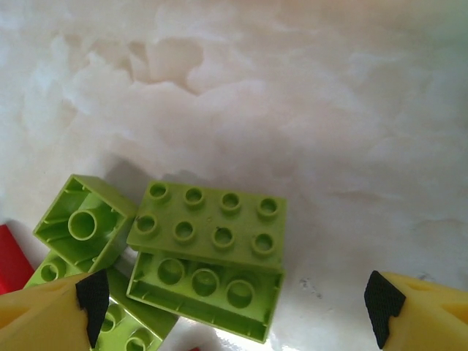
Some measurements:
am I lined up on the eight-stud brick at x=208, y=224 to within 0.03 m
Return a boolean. True
